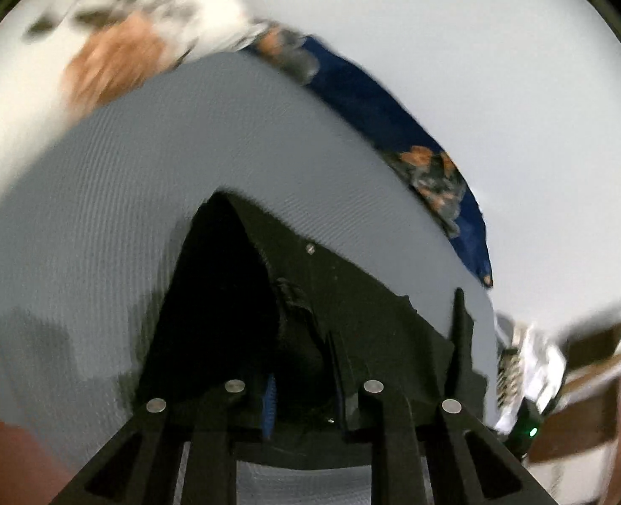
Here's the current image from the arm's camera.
Could you estimate how far pixel 181,102 is from the camera? -> 26.9 cm.
For my depth test, please say which of pixel 419,186 and pixel 332,482 is the farther object. -> Pixel 419,186.
Guess how far pixel 454,309 is from the lens. -> 58.2 cm.
Of pixel 128,195 and pixel 94,245, which has the smaller depth? -> Pixel 94,245.
Can you estimate how far pixel 94,245 is from pixel 465,237? -> 79.0 cm.
